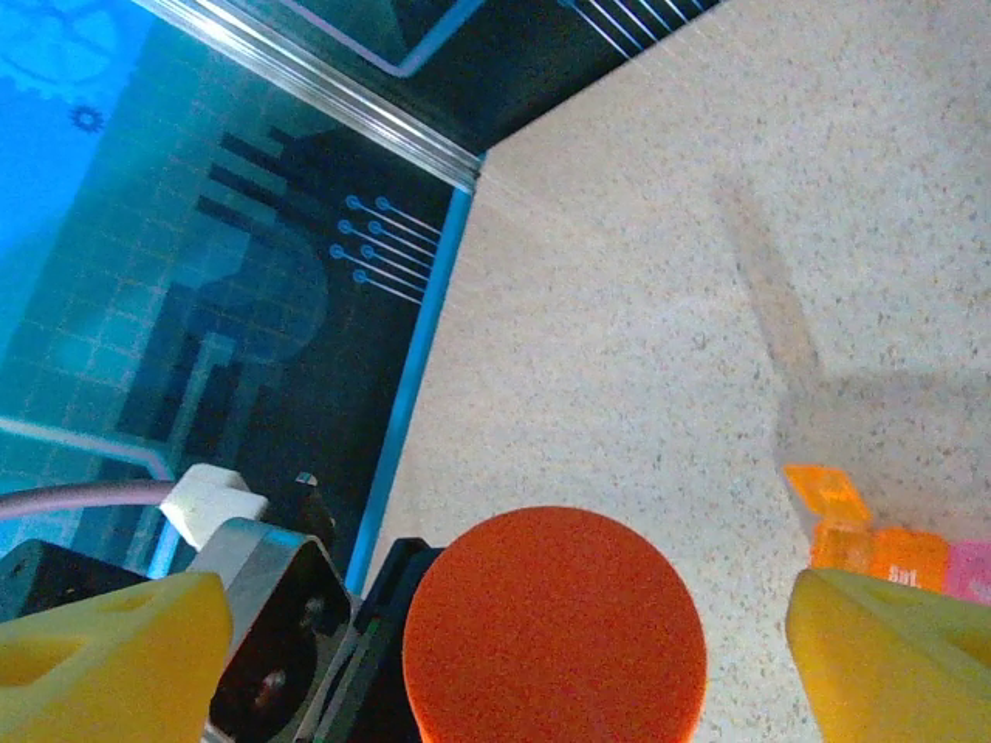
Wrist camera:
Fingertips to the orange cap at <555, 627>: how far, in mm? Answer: Estimated at 8 mm.
